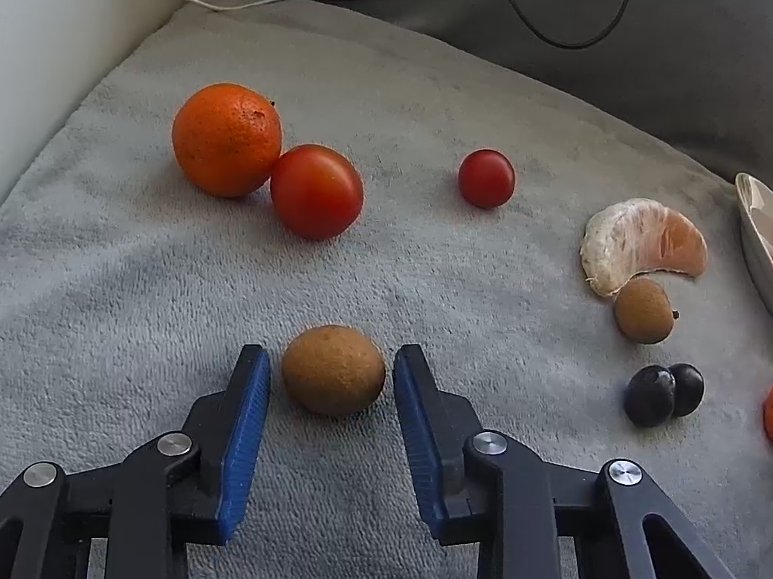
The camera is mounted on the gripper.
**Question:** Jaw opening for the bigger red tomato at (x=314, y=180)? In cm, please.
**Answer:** 3.0 centimetres

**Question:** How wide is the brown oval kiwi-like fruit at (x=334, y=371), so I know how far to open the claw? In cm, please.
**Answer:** 2.6 centimetres

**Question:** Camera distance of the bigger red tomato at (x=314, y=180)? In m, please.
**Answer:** 0.147 metres

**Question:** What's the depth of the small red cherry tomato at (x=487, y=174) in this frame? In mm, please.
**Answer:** 183 millimetres

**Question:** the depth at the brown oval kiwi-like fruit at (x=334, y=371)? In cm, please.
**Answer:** 11.1 centimetres

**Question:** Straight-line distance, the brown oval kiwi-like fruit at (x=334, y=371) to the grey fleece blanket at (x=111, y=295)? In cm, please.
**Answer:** 7.1 centimetres

